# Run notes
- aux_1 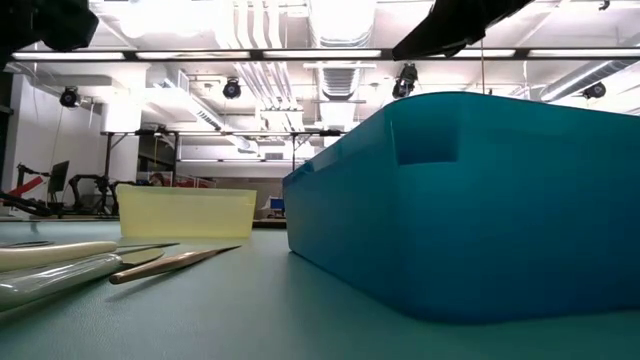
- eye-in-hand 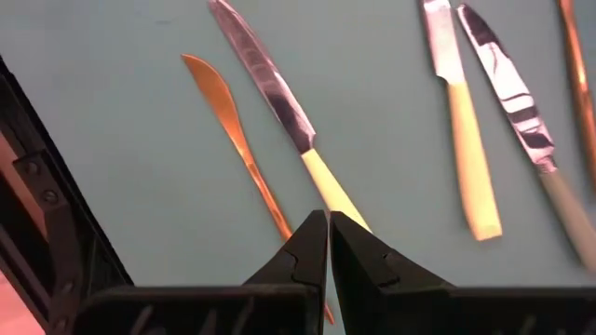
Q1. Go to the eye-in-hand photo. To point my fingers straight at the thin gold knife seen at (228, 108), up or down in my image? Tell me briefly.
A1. Head up to aim at the thin gold knife seen at (228, 108).

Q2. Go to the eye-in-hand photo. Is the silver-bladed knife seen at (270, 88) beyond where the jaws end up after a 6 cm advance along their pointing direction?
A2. yep

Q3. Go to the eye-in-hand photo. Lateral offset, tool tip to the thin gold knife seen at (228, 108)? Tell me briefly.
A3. Best guess: 5.8 cm to the left.

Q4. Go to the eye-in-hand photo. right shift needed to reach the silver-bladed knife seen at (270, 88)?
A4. nope

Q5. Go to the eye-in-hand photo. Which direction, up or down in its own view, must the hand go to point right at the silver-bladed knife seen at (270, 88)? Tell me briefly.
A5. It has to go up to point at the silver-bladed knife seen at (270, 88).

